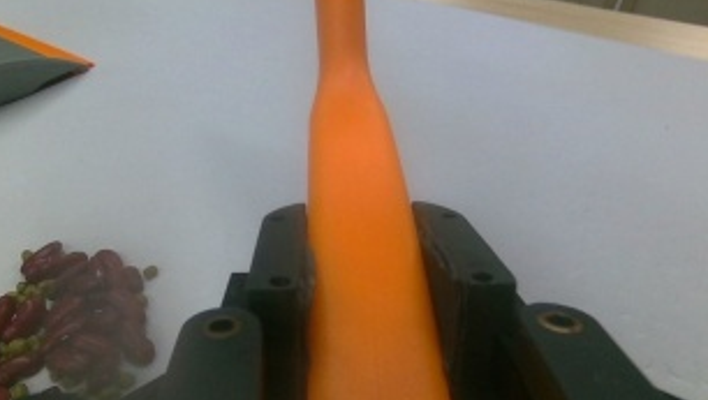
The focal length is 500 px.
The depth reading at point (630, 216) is 8.1 inches.
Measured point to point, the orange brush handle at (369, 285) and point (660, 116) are 9.1 inches apart.
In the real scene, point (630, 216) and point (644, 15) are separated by 50.5 inches, point to point.
